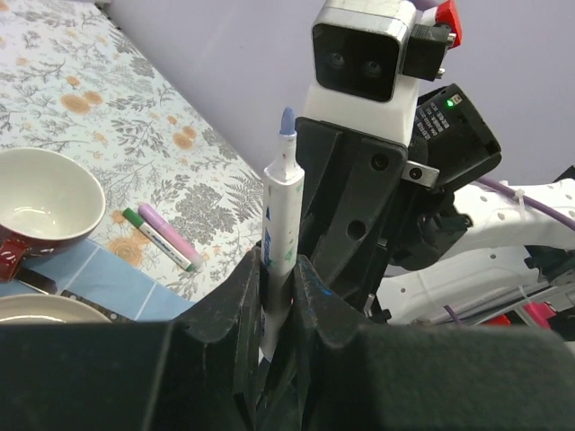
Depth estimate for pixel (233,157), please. Approx. 737mm
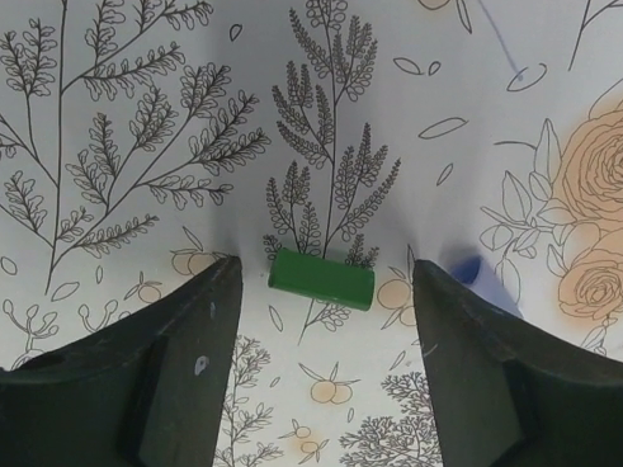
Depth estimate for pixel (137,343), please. Approx. 85mm
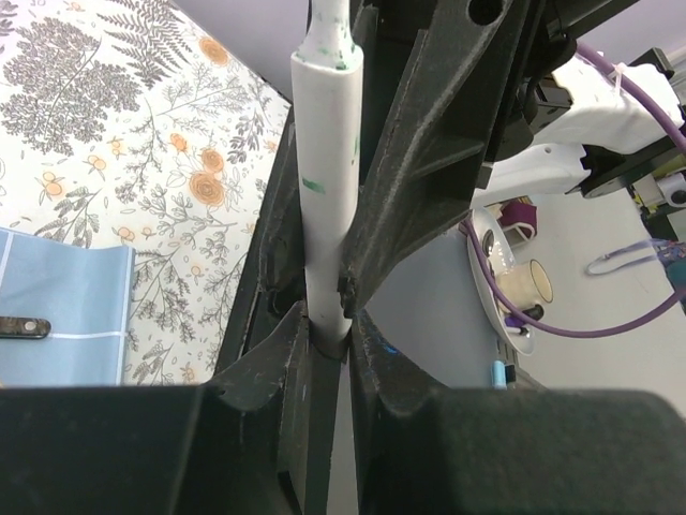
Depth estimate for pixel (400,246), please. Approx. 121mm
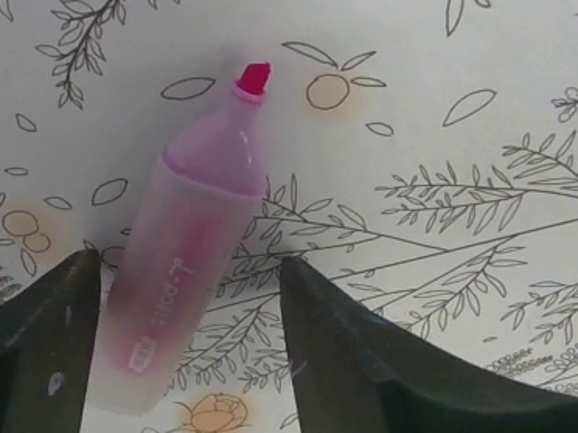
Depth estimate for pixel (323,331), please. Approx. 101mm
